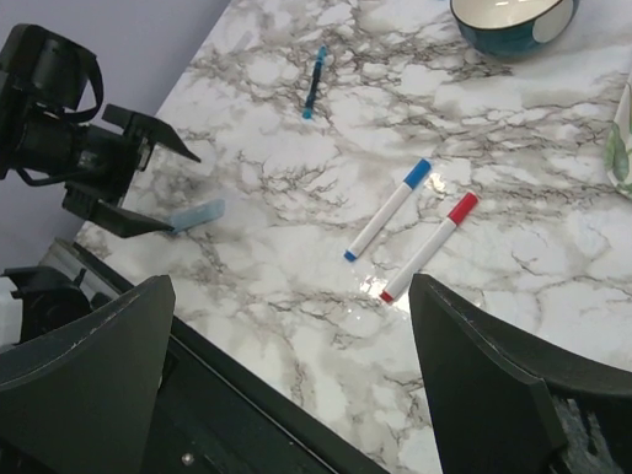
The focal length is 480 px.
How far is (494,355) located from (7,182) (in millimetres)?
792

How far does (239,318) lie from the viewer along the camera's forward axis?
0.514m

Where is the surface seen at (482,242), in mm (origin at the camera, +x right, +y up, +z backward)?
(142, -5, -413)

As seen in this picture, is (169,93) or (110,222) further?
(169,93)

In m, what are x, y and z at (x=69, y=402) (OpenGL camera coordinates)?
(-0.044, -0.029, -0.085)

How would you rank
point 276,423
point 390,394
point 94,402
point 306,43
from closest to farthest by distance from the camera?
point 94,402
point 390,394
point 276,423
point 306,43

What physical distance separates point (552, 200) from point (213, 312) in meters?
0.357

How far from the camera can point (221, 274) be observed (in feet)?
1.816

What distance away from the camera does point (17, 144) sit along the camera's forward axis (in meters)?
0.416

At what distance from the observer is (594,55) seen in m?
0.433

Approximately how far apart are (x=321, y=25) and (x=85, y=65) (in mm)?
346

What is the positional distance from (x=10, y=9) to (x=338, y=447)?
689mm

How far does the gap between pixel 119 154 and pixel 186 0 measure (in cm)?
44.0

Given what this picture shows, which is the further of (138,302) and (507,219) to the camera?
(507,219)

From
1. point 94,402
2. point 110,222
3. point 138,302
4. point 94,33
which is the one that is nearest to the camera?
point 94,402

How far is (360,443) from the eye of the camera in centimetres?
39.2

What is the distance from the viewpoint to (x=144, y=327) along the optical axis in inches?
4.84

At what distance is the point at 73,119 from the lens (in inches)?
18.17

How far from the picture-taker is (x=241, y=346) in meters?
0.495

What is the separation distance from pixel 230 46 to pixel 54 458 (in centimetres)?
77.2

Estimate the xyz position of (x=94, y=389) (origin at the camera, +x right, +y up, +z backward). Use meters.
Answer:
(-0.044, -0.030, -0.095)

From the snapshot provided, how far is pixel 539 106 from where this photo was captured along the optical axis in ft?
1.445

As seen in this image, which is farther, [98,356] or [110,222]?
[110,222]
